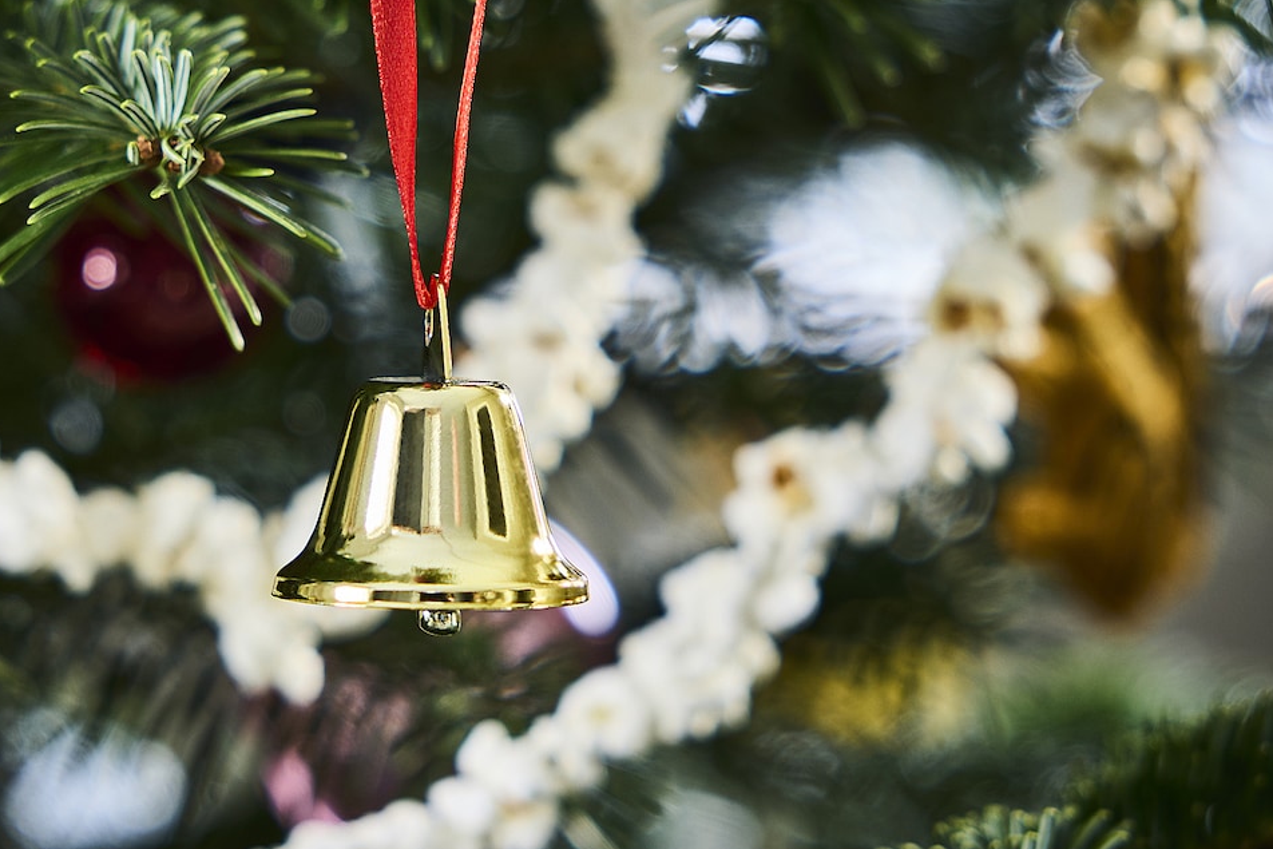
**How long do you think the gold ornament at pixel (1115, 433) is? Round it.**
3 inches, roughly.

**Compared to 0.9 inches, is the gold ornament at pixel (1115, 433) wider? (Y/N)**
Y.

**So how far is the gold ornament at pixel (1115, 433) from the red bauble at pixel (141, 301)? Round it.**
7 inches or so.

**Depth estimate for the gold ornament at pixel (1115, 433), please. Round it.**
Approximately 15 inches.

